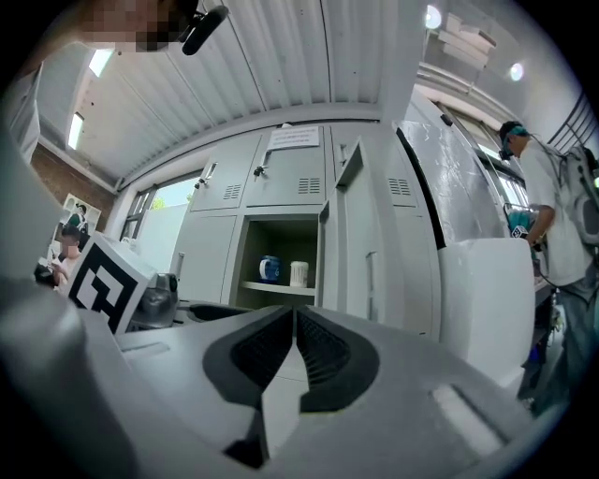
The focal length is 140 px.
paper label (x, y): x=299, y=137
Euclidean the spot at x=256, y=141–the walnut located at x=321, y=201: Not in the image
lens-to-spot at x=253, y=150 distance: 54.9 centimetres
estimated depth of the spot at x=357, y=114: 106.2 centimetres
